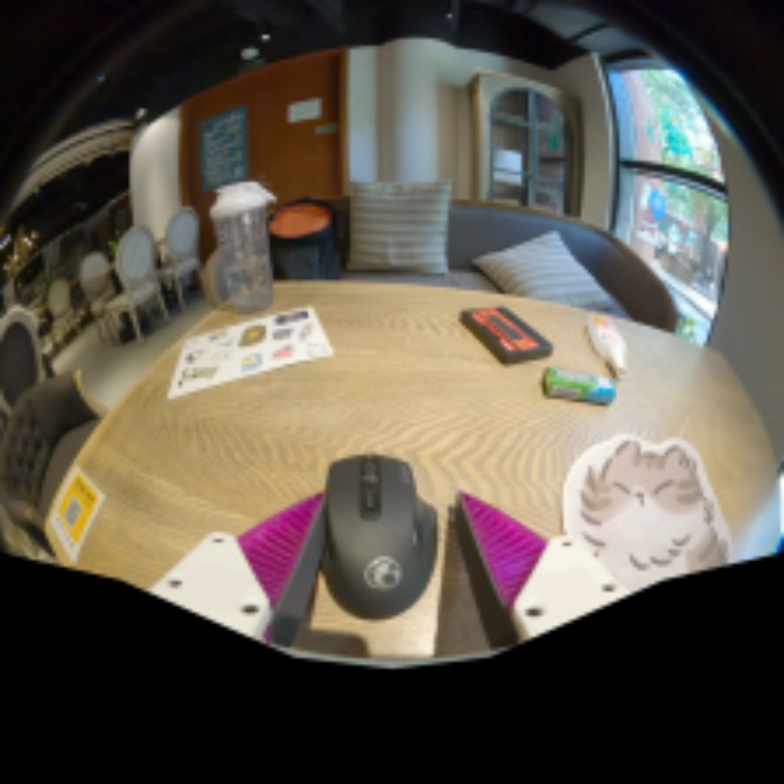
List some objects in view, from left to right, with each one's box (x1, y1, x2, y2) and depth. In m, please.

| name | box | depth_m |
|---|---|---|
| white chair | [161, 206, 203, 308] | 2.257 |
| white sticker sheet | [168, 308, 332, 399] | 0.402 |
| clear plastic bottle | [210, 182, 276, 312] | 0.347 |
| black bag | [270, 200, 340, 280] | 1.053 |
| striped pillow | [346, 182, 452, 273] | 1.150 |
| black red cassette tape | [462, 308, 553, 364] | 0.379 |
| striped pillow | [472, 231, 616, 312] | 1.047 |
| green cylindrical can | [542, 368, 616, 406] | 0.291 |

